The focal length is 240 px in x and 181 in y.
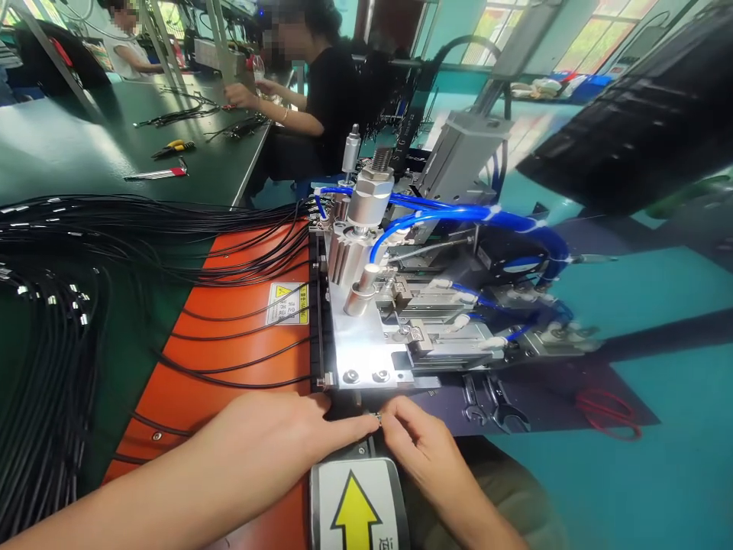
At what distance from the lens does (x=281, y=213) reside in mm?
435

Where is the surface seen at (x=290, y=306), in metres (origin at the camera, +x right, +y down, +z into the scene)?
(-0.096, 0.052, 0.291)

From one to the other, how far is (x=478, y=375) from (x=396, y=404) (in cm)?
23.7

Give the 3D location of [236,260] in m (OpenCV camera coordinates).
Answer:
(-0.192, -0.028, 0.331)

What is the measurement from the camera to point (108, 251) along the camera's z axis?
11.59 inches

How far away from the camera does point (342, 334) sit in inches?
7.64

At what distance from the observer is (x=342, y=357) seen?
0.583 feet

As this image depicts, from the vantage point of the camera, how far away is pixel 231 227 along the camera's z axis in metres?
0.388

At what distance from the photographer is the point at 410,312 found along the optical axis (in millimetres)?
318

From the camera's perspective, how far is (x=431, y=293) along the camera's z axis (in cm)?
31.8

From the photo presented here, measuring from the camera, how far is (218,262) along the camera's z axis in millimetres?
324

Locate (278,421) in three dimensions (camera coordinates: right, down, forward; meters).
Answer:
(-0.056, 0.125, 0.146)

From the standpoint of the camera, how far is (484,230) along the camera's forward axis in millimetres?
279

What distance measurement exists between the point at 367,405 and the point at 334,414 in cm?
3.2

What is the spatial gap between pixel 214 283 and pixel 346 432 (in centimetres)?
25.2
